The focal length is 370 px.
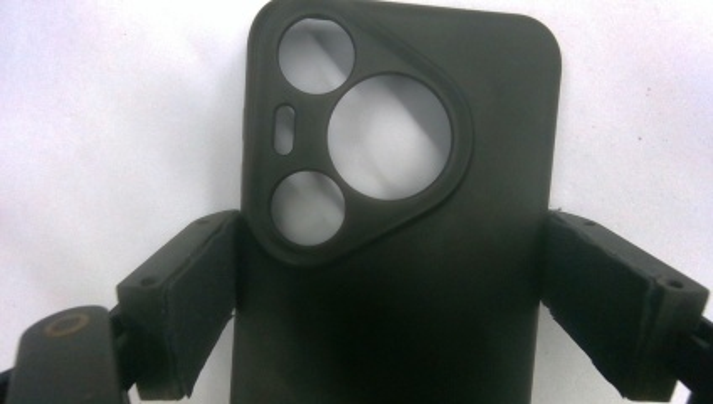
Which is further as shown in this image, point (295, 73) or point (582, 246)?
point (295, 73)

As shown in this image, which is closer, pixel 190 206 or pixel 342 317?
pixel 342 317

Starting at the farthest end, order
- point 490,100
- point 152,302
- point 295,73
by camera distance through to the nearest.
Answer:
point 295,73
point 490,100
point 152,302

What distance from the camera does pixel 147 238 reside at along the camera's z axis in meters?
0.10

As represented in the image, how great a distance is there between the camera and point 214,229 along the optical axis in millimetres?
75

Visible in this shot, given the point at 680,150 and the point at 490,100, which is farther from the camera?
the point at 680,150

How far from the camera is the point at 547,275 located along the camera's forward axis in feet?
0.27

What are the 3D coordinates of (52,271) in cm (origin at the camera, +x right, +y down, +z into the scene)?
(-8.7, 2.0, 10.4)

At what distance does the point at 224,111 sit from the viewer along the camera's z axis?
0.334ft

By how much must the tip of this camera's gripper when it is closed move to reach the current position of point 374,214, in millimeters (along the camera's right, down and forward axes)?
(-5, -4, -32)

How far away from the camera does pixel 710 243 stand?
103 millimetres

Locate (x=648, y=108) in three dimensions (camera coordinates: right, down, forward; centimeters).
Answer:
(8.2, -2.6, 10.1)

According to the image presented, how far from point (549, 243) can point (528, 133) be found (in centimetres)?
2.5

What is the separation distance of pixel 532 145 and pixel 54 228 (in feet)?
0.42

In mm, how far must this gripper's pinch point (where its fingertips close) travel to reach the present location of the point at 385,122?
31

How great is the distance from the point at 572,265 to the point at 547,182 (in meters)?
0.02

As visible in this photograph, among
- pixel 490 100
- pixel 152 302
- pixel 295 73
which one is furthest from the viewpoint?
pixel 295 73

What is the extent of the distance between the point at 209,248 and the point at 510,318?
0.222ft

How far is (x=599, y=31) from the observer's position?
10.0 centimetres

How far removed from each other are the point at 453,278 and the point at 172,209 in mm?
78

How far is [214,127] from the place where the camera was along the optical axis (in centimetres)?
10.2

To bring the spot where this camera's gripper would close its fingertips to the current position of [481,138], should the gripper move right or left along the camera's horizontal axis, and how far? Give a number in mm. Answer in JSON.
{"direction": "right", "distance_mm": 19}

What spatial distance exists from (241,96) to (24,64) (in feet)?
0.20

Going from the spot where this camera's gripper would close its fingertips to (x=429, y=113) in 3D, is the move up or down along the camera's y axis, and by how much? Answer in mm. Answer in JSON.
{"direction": "up", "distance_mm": 31}

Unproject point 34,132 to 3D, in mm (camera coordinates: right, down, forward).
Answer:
(-91, -20, 102)

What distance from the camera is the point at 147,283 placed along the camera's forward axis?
0.06 meters

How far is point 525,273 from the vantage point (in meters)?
0.08
